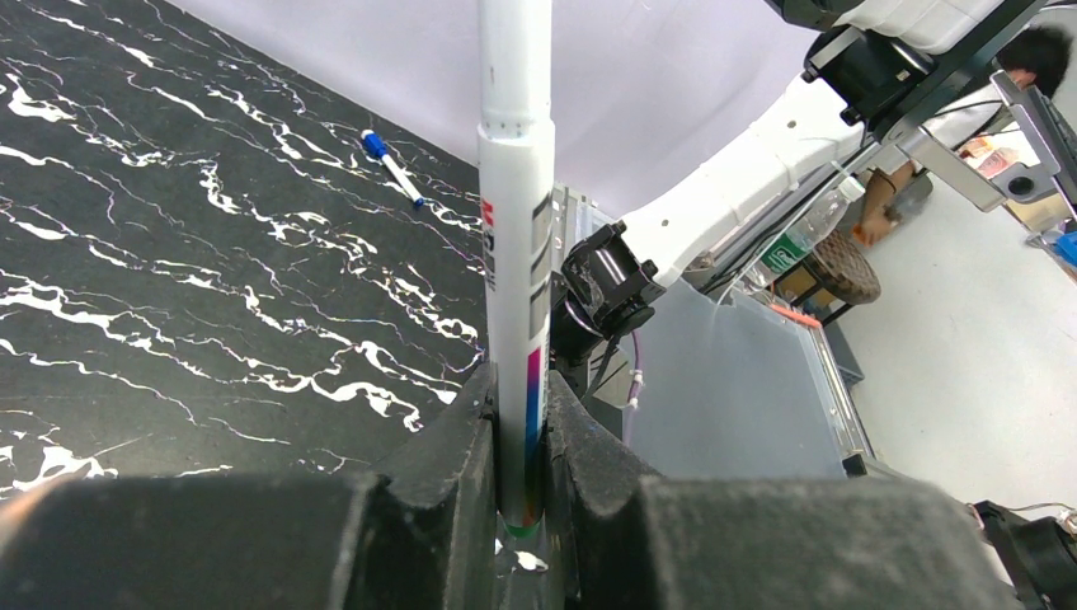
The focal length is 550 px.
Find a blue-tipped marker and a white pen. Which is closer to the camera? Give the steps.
Blue-tipped marker: pixel (393, 167), depth ≈ 61.4 cm
White pen: pixel (515, 191), depth ≈ 7.7 cm
Compare the depths: 7.7 < 61.4
Answer: white pen
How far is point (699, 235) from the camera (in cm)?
45.4
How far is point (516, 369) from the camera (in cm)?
9.6
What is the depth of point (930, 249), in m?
2.39
